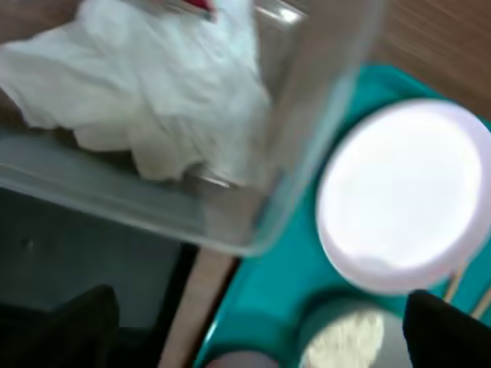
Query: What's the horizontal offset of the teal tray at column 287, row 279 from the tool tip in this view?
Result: About 0.025 metres right.
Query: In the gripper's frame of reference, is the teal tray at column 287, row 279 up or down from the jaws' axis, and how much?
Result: It's 0.158 metres down.
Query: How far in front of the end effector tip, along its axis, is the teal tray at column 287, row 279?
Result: 0.185 metres or so.
